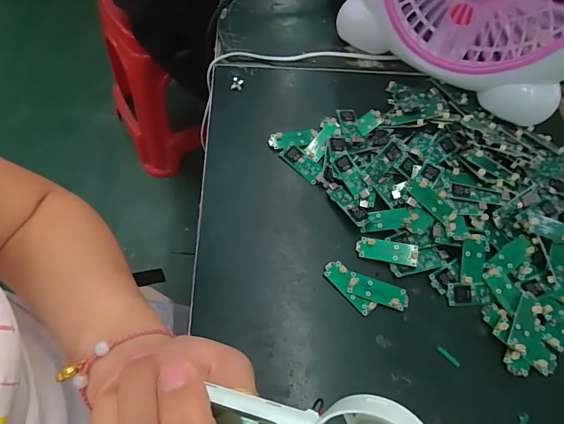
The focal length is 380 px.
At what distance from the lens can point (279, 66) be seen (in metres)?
0.450

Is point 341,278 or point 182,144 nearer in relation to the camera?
point 341,278

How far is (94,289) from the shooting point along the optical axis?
23.7cm

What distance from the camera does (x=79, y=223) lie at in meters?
0.288

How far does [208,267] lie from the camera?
32.4 centimetres

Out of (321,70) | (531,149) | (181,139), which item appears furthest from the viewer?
(181,139)

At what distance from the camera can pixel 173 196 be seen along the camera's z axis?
4.130ft

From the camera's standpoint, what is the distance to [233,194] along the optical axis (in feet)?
1.174

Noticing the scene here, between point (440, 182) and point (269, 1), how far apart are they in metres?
0.328

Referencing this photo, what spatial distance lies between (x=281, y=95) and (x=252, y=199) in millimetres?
138

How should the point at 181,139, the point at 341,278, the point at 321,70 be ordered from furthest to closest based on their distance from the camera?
the point at 181,139, the point at 321,70, the point at 341,278

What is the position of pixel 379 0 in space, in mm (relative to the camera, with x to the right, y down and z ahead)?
(101, -222, 410)

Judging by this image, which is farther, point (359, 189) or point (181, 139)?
point (181, 139)

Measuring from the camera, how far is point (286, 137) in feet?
1.306

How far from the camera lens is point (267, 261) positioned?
333 millimetres

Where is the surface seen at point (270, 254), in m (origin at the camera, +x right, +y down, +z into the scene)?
(-0.011, 0.037, 0.336)

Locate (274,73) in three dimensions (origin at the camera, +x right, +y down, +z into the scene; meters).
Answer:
(-0.010, -0.161, 0.446)

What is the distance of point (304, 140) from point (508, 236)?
21.0cm

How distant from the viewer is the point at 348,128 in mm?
395

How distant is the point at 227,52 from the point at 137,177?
36.74 inches

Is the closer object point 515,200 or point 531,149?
point 515,200

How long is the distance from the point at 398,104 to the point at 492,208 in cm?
13.9

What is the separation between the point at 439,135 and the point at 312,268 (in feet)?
0.596
